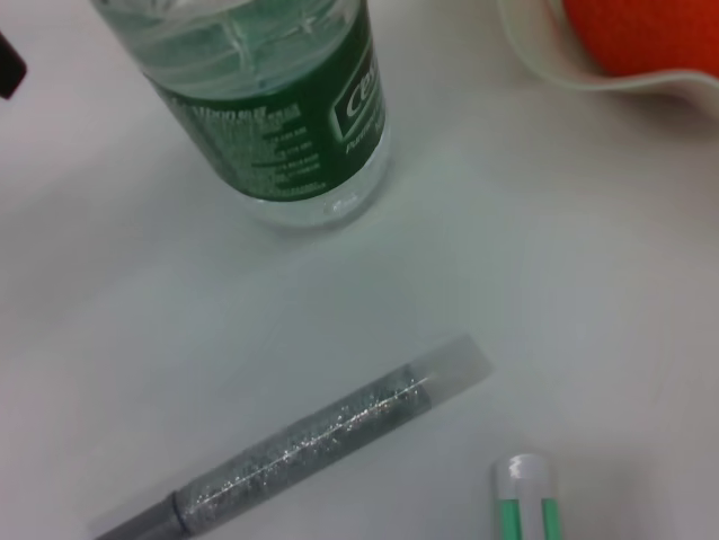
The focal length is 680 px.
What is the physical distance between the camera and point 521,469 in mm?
195

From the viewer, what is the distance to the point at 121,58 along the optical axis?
26.6 cm

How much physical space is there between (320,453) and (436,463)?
3.4cm

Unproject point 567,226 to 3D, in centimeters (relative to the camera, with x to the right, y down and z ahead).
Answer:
(6.6, -1.4, 21.8)

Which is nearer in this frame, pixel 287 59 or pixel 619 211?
pixel 287 59

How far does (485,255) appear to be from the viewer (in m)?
0.218

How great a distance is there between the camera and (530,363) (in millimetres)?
205

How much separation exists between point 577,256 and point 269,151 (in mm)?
103

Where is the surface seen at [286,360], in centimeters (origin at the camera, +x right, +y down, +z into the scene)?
(-2.3, 2.8, 21.5)

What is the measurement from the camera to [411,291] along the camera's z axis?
8.57 inches

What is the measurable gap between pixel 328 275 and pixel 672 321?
0.106 meters

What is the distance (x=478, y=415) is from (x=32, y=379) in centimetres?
14.4

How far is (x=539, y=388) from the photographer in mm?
202

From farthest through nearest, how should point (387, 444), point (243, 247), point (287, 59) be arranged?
point (243, 247), point (387, 444), point (287, 59)

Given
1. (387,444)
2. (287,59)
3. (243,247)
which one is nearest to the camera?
(287,59)

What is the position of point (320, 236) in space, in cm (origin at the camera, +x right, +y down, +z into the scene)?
(-1.3, -1.1, 22.9)

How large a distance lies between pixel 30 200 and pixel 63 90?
1.82 inches

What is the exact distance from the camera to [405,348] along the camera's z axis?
0.211 m

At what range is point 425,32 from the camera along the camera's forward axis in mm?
251

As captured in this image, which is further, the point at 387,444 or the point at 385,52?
the point at 385,52

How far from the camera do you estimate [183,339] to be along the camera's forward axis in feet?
0.730

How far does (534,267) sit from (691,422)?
0.062 metres

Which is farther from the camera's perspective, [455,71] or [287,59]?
[455,71]
